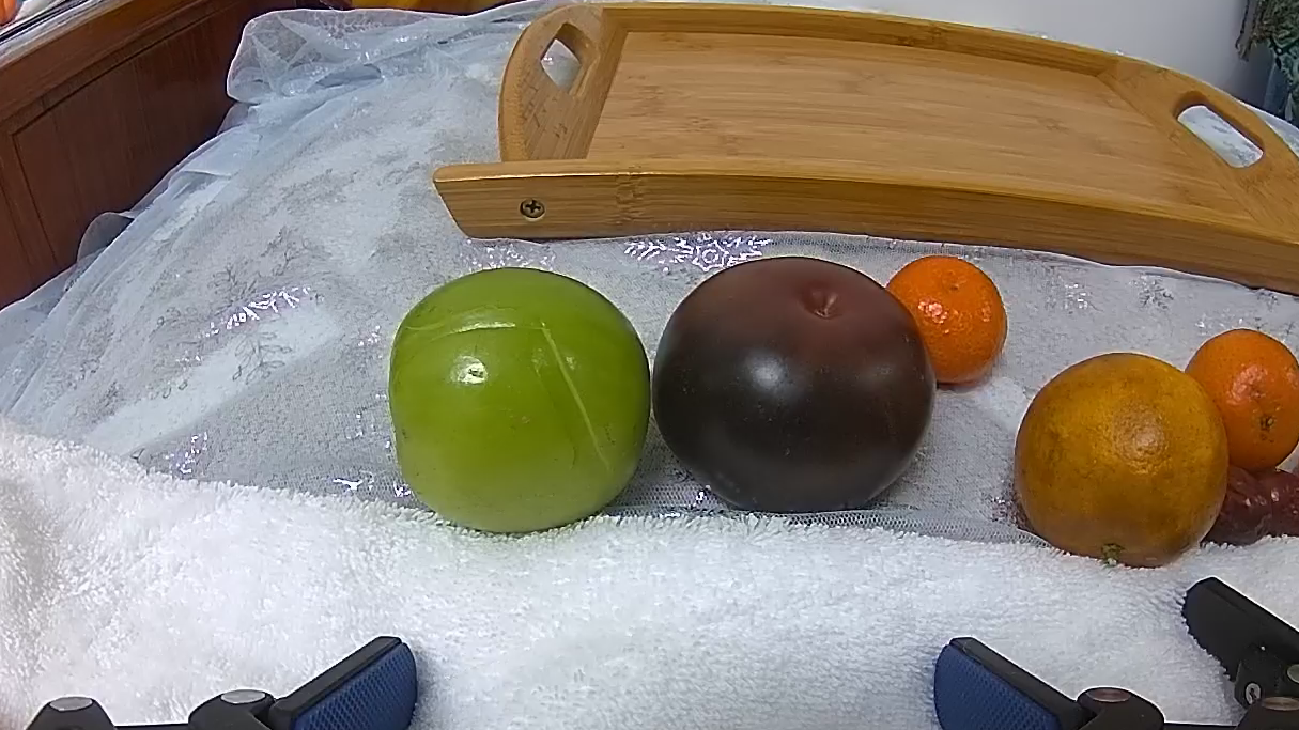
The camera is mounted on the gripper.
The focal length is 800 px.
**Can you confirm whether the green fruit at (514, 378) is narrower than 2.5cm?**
Nope.

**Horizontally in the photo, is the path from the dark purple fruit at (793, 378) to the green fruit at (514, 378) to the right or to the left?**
left

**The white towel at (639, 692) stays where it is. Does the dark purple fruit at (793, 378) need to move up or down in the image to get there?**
down

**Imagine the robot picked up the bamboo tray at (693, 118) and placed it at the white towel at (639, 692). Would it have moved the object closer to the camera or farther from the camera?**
closer

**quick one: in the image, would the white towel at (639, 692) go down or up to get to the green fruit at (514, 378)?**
up

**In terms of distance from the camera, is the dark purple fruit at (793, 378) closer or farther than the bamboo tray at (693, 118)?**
closer

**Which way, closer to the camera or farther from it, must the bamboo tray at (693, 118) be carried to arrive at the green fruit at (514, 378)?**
closer

